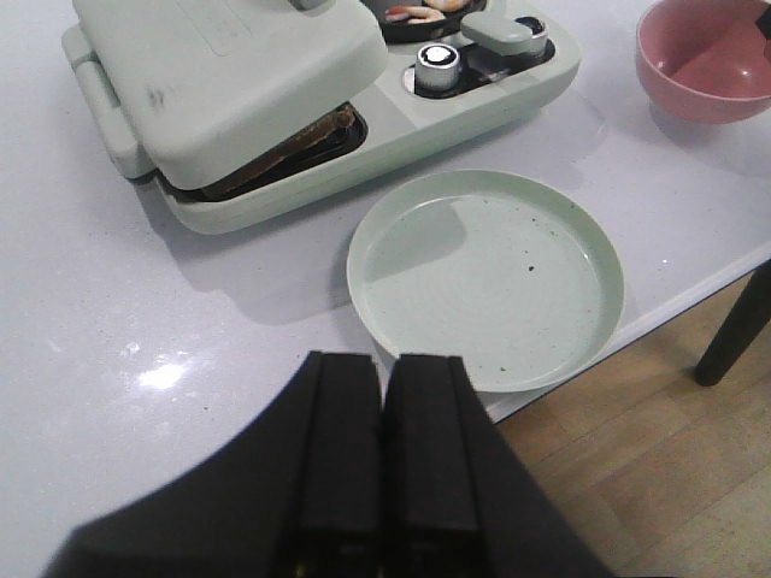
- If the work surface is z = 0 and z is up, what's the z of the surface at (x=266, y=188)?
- Its height is 59 millimeters.
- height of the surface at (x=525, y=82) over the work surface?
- It's 59 millimeters up.
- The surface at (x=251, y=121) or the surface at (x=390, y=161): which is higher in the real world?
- It's the surface at (x=251, y=121).
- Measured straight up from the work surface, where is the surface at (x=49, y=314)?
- It's 0 millimeters up.
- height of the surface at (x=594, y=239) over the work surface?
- Its height is 17 millimeters.
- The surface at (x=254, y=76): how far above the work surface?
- Its height is 120 millimeters.
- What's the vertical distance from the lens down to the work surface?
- It's 340 millimeters up.
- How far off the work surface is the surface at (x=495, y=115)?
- Its height is 41 millimeters.
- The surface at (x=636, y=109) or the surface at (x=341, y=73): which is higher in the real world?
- It's the surface at (x=341, y=73).
